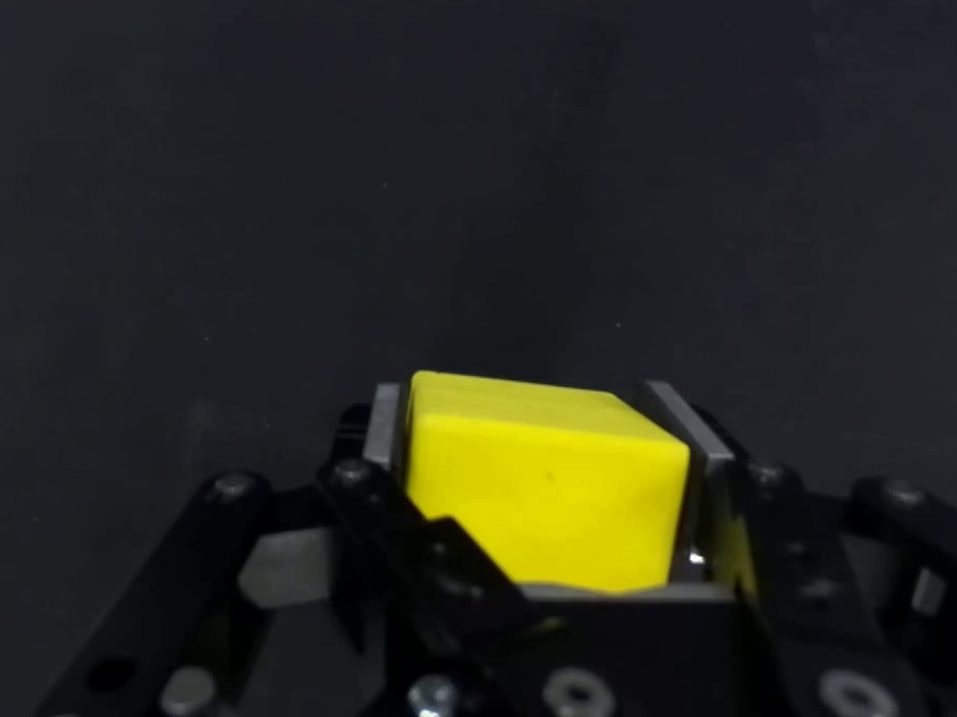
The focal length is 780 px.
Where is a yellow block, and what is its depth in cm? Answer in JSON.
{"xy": [544, 464], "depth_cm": 13.9}
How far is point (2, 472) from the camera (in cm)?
27.5
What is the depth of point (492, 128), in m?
0.247
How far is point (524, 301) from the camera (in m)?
0.251
